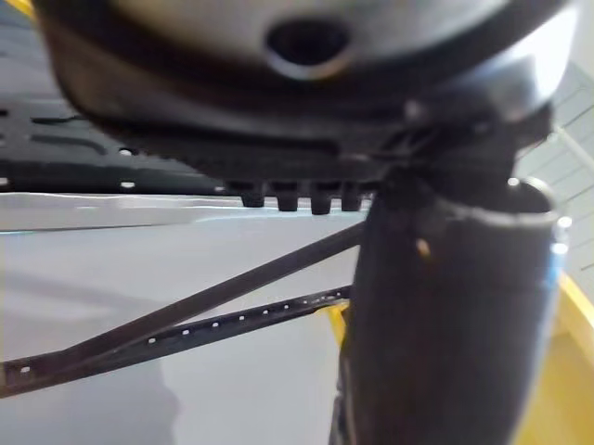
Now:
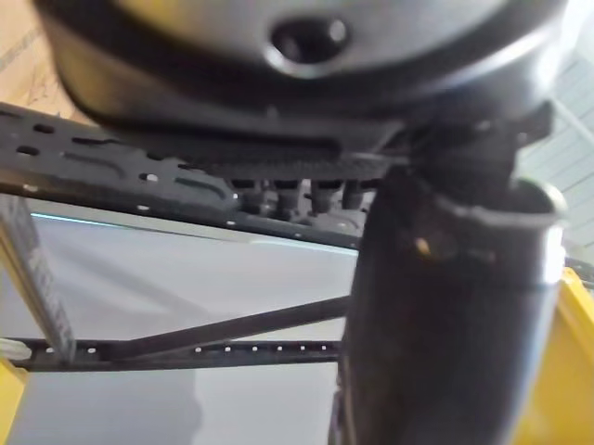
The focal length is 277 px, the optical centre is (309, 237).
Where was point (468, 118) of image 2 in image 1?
on the gripper
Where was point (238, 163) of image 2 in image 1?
on the gripper
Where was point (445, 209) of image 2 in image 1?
on the gripper
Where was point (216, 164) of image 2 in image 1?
on the gripper
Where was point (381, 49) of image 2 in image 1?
moved
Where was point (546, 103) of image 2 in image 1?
on the gripper
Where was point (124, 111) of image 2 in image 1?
on the gripper
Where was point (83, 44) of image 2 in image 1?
on the gripper
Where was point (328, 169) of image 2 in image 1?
on the gripper
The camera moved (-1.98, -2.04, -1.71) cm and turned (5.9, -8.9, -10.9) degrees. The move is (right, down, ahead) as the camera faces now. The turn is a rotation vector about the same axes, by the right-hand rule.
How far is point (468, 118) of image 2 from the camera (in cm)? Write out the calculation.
Match in image 1: it moves with the camera, so can't triangulate
Estimated depth ~ 5.1 cm
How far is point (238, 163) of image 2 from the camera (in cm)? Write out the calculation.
Match in image 1: it moves with the camera, so can't triangulate
Estimated depth ~ 6.5 cm
